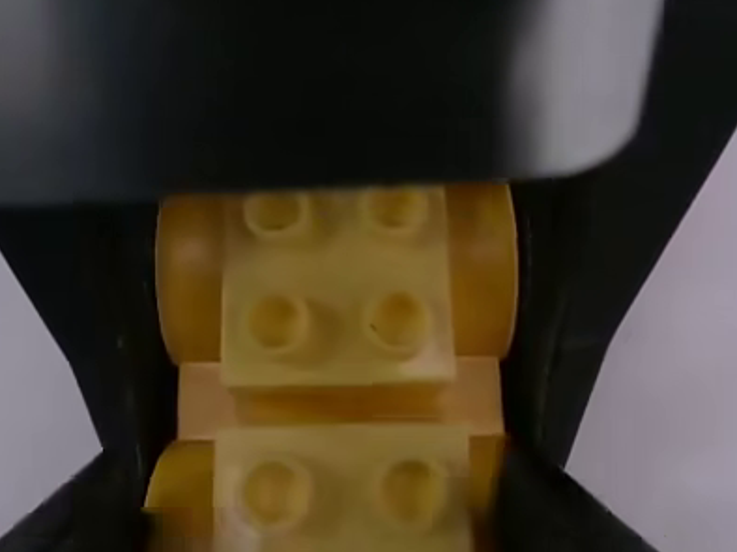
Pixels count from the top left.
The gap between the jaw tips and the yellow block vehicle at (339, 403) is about 1 centimetre.
